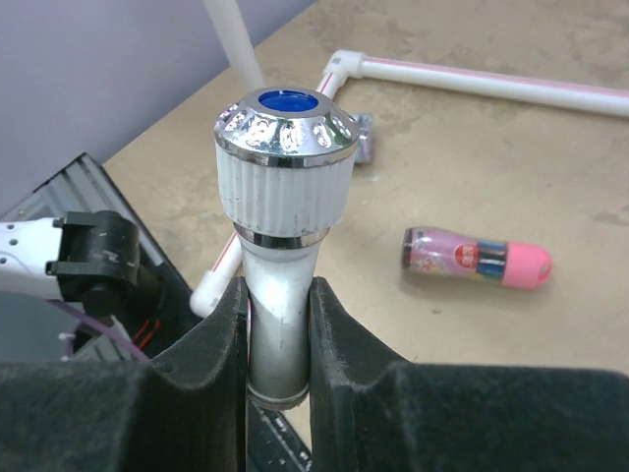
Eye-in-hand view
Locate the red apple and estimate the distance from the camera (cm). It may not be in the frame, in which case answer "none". none
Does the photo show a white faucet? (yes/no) yes
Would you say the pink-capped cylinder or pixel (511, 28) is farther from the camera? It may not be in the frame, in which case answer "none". pixel (511, 28)
